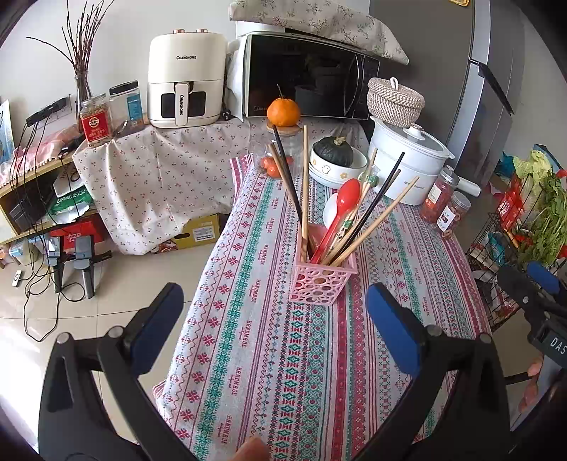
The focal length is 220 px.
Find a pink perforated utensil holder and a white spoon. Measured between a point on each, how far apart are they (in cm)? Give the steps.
Pink perforated utensil holder: pixel (321, 282), depth ≈ 26.9 cm
White spoon: pixel (333, 209), depth ≈ 27.8 cm
Gap across the image ≈ 9.5 cm
Depth gap = 27.8 − 26.9 = 0.9 cm
Total distance = √(gap across the image² + depth gap²) = √(9.5² + 0.9²) = 9.5 cm
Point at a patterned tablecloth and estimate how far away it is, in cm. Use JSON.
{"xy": [269, 337], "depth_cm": 26.7}
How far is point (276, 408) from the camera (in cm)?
19.2
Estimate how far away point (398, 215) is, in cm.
48.3
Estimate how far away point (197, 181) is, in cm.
66.3
